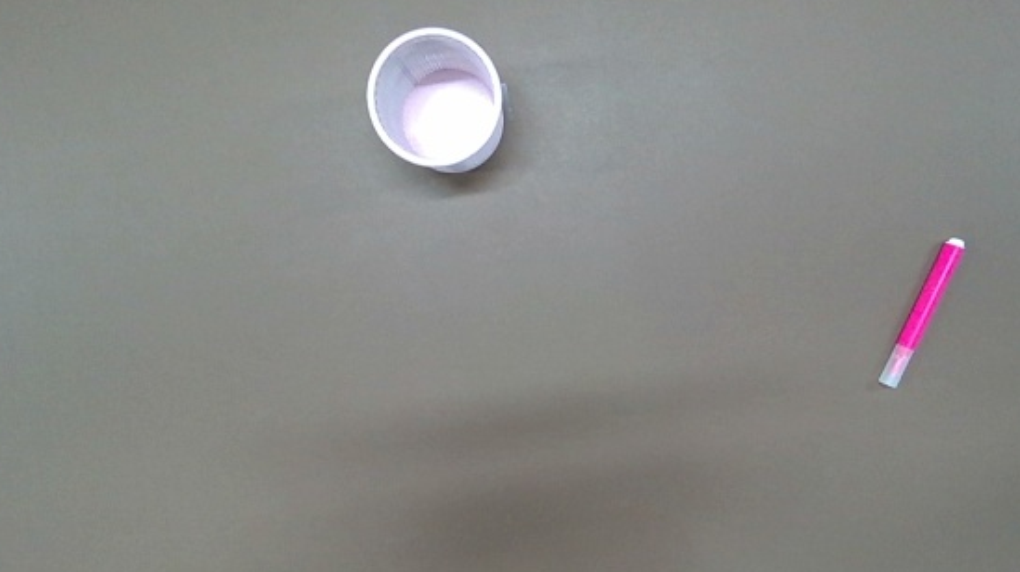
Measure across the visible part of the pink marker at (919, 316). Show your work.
Real span ≈ 13.1 cm
Edge pixels: (886, 386), (958, 239)
Span in the image = sqrt((958 - 886)^2 + (386 - 239)^2) = 164 px
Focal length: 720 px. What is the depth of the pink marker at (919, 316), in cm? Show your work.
Depth = focal length * real span / span in the image = 720 * 13.1 / 164 = 57.5 cm
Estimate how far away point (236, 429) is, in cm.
60.7
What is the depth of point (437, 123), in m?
0.56
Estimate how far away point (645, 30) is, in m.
0.55
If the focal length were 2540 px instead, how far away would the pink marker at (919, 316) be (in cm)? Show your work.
Depth = focal length * real span / span in the image = 2540 * 13.1 / 164 = 202.9 cm
